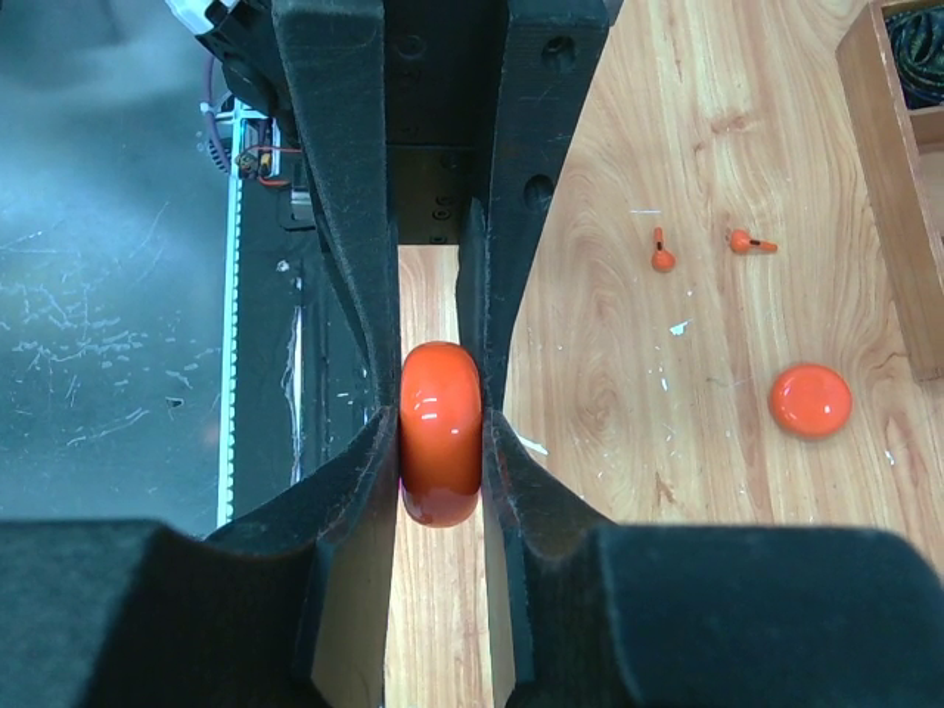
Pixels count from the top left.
Along where the gripper points, the separation between its tips and the orange disc near column 811, row 398 is fourteen centimetres.
The side offset from the fingertips to the orange earbud near column 664, row 261 works out to fifteen centimetres right.
